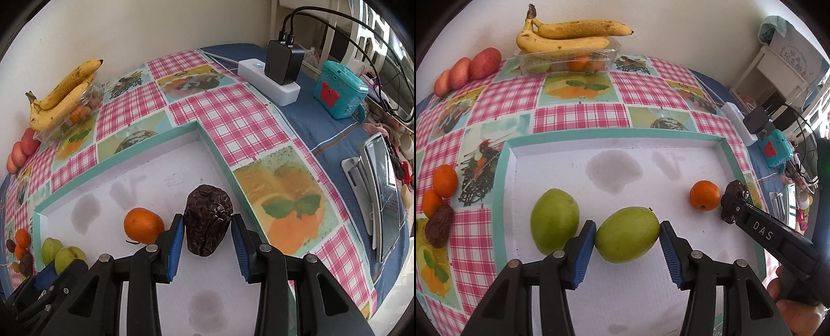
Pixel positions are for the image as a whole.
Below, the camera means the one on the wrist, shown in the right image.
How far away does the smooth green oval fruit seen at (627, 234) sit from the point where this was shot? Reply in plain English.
Approximately 9.8 cm.

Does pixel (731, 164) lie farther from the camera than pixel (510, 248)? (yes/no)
yes

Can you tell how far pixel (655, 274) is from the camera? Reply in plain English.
13.3 cm from the camera.

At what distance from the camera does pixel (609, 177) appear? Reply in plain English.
Close to 16.3 cm.

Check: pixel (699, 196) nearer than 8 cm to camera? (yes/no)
no

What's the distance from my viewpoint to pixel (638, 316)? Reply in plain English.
11.1 cm from the camera.

